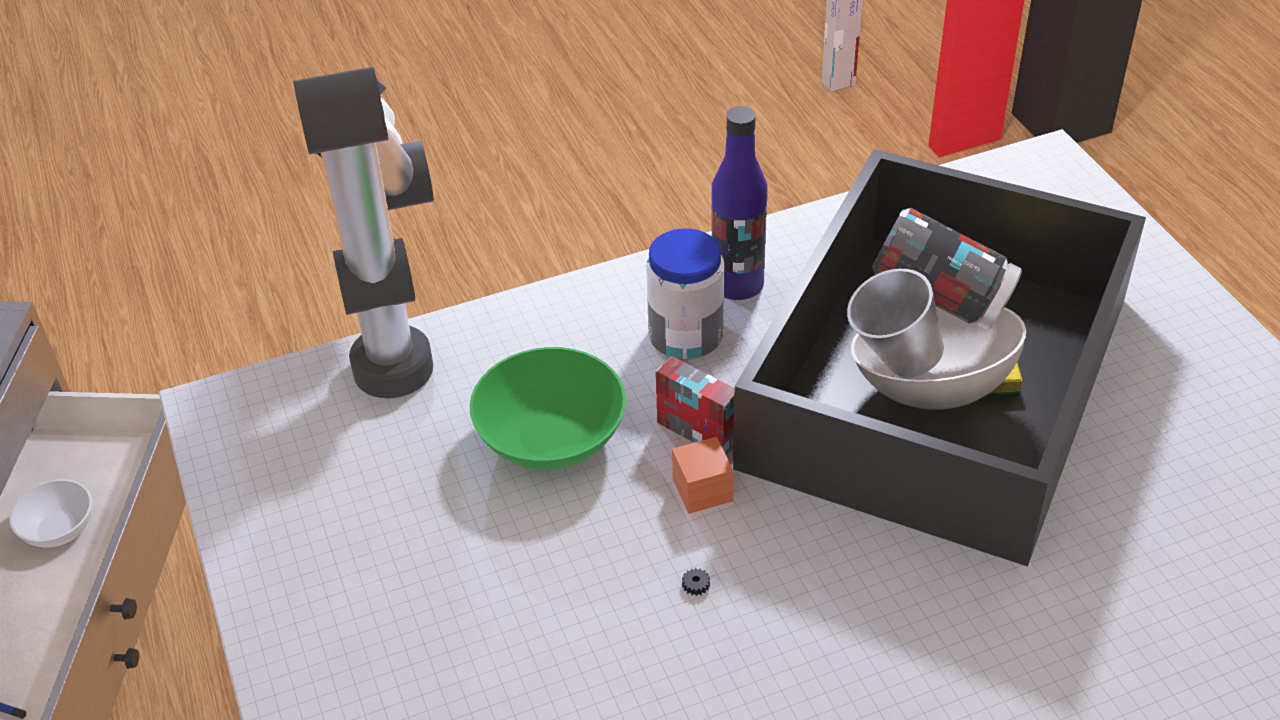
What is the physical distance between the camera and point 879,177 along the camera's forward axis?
170.8 centimetres

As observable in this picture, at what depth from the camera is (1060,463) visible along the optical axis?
56.89 inches

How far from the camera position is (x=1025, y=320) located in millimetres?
1668

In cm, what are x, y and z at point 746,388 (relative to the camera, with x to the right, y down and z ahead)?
(10.1, 2.7, 144.6)

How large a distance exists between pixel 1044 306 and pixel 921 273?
0.24 metres

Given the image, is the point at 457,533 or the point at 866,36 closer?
the point at 457,533

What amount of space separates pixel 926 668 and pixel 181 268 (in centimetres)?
206.1

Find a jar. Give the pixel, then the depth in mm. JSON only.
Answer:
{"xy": [685, 293], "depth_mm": 1571}

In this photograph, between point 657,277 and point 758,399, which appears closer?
point 758,399

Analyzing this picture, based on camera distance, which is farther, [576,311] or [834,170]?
[834,170]

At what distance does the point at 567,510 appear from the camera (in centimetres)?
150.3

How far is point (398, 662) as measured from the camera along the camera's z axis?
4.538 ft

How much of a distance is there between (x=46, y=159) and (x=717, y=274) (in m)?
2.19

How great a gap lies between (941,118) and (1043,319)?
5.008ft

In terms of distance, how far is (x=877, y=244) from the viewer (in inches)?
69.48

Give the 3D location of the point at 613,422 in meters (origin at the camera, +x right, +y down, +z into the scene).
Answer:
(-0.027, 0.063, 1.543)

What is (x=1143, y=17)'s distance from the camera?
138.97 inches

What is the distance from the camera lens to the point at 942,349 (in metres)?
1.51

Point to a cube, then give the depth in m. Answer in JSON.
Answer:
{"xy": [702, 475], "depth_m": 1.468}
